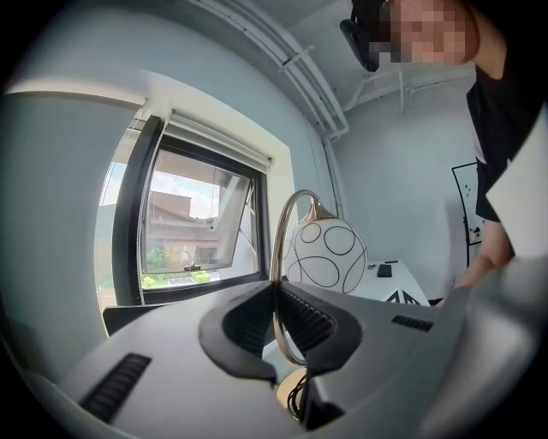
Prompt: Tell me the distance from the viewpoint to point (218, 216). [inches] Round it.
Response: roughly 29 inches

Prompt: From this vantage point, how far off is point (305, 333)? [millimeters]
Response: roughly 69 millimeters

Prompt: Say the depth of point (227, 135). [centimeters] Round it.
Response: roughly 65 centimeters

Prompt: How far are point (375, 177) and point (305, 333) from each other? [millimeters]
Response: roughly 2111 millimeters

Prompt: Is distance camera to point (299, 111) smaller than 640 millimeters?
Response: no

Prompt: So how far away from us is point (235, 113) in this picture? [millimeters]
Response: roughly 511 millimeters

